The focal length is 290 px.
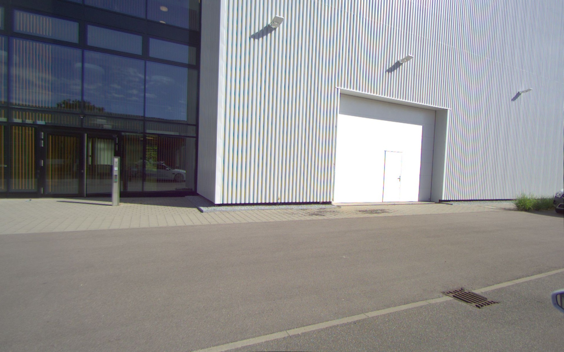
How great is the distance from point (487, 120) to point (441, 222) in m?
10.0

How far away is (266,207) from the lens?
31.2 feet

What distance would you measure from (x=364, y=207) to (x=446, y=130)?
22.2 feet

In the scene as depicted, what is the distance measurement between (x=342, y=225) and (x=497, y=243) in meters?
3.53

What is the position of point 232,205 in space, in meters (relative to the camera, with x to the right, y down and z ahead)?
(-1.69, 0.86, 9.49)

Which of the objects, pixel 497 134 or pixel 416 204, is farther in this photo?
pixel 497 134

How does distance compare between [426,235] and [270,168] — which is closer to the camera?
[426,235]

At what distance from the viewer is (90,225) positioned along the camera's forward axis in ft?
20.5

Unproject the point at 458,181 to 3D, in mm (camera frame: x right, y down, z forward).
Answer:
(8856, 171, 14668)

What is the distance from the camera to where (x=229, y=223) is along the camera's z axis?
721 cm

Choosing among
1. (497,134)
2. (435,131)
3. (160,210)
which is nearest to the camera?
(160,210)

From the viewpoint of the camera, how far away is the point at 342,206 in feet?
35.6

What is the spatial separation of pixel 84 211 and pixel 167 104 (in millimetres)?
5755

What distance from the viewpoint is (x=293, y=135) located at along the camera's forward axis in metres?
10.5

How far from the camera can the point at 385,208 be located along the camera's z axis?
10774 millimetres

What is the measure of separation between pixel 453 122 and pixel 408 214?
23.4ft

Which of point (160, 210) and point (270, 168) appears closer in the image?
point (160, 210)

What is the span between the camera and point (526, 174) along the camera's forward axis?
17.5 m

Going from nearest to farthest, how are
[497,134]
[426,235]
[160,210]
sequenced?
[426,235] → [160,210] → [497,134]

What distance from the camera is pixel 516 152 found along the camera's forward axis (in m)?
16.8

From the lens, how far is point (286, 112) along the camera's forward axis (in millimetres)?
10281

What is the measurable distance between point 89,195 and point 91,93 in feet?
12.1

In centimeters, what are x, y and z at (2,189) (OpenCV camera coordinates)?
(-1127, 45, 1158)
